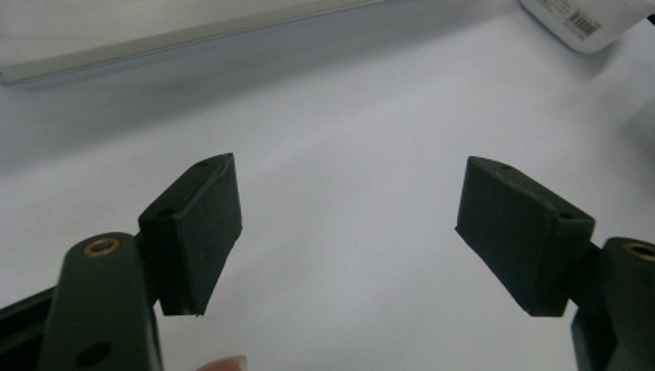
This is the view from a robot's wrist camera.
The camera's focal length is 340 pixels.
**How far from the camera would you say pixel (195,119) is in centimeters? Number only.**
18.4

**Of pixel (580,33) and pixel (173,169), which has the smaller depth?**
pixel (173,169)

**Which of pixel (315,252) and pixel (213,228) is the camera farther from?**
pixel (315,252)

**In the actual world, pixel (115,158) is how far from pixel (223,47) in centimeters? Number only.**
9.5

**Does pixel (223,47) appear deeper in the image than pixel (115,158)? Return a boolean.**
true

